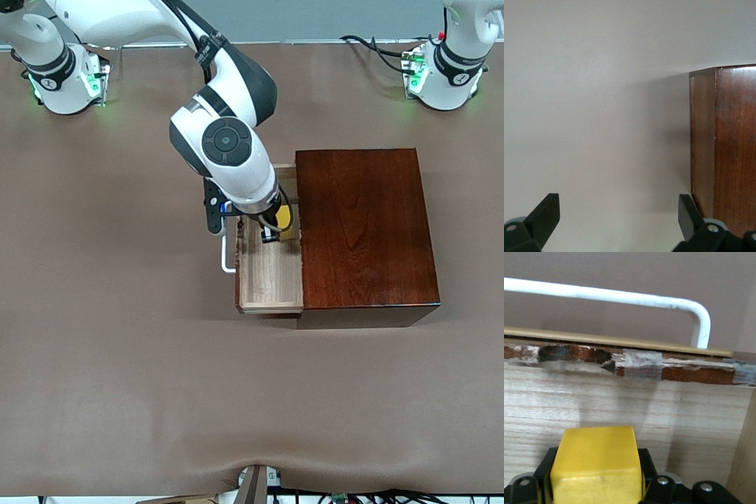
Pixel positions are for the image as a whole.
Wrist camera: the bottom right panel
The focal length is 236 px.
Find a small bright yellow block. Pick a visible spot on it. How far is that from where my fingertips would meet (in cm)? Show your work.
Where the fingertips would meet: at (598, 458), depth ≈ 16.4 cm
Small bright yellow block: at (594, 472), depth ≈ 12.6 cm
Ahead = object depth − fingertip depth = 12.6 − 16.4 = -3.8 cm
Right of the fingertips ≈ 0.0 cm
Down from the fingertips ≈ -0.6 cm
Straight-line distance = √(ahead² + right² + down²) = √((-3.8)² + 0.0² + (-0.6)²) = 3.8 cm
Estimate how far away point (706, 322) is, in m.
0.153
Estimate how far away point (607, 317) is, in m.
0.296
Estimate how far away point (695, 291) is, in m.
0.293
